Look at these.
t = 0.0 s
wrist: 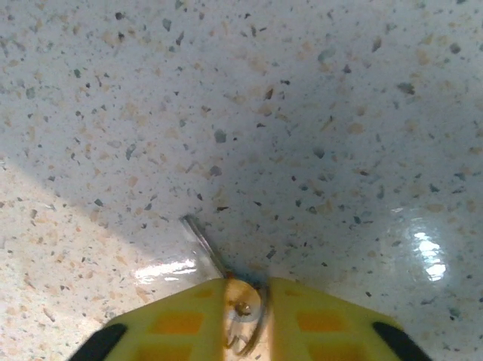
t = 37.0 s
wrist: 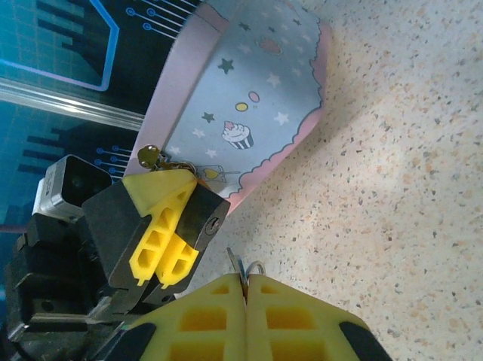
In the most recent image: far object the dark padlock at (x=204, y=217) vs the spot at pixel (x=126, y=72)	spot at pixel (x=126, y=72)
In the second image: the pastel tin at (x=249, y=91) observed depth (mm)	146
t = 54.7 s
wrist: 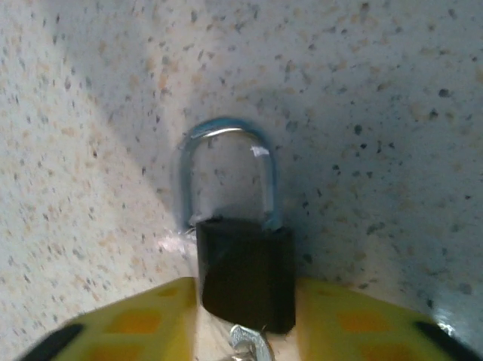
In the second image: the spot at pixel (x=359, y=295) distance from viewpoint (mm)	158
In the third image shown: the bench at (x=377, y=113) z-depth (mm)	77
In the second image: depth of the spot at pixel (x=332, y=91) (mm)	204
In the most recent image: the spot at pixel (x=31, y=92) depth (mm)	115
